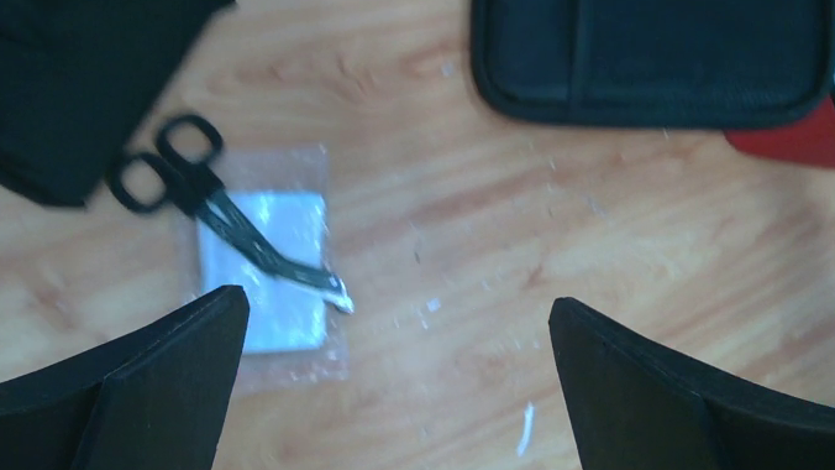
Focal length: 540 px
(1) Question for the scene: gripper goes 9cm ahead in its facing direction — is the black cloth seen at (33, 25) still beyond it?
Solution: yes
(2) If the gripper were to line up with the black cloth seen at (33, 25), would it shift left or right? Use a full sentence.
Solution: With respect to the fingers, the black cloth seen at (33, 25) is located on the left.
